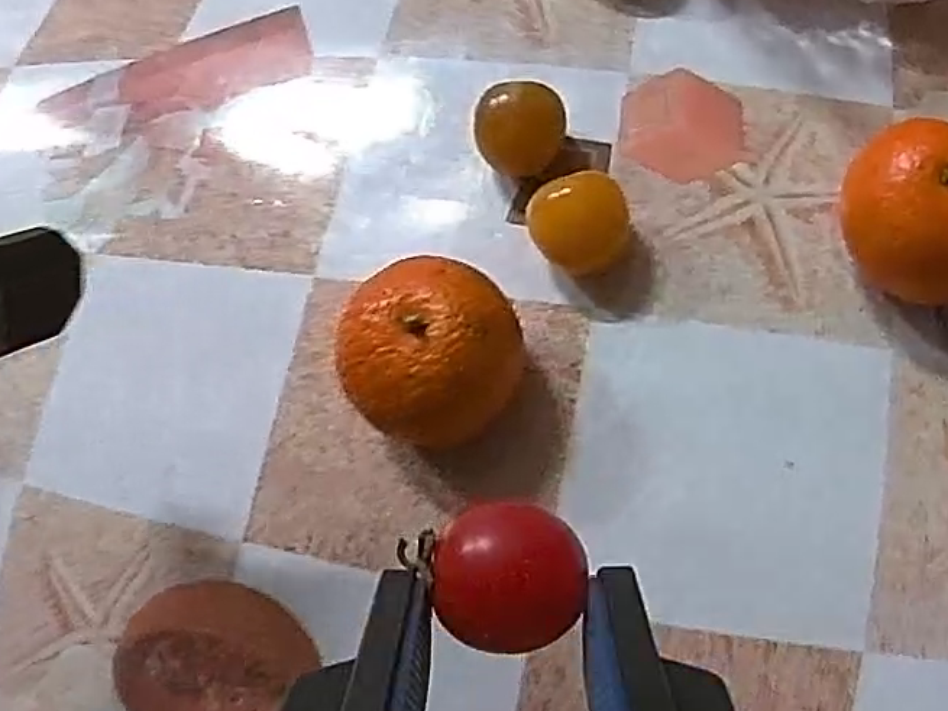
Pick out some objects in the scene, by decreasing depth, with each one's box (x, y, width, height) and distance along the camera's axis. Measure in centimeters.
yellow cherry tomato: [473, 81, 94, 99], 18.9 cm
yellow cherry tomato: [525, 169, 106, 108], 17.9 cm

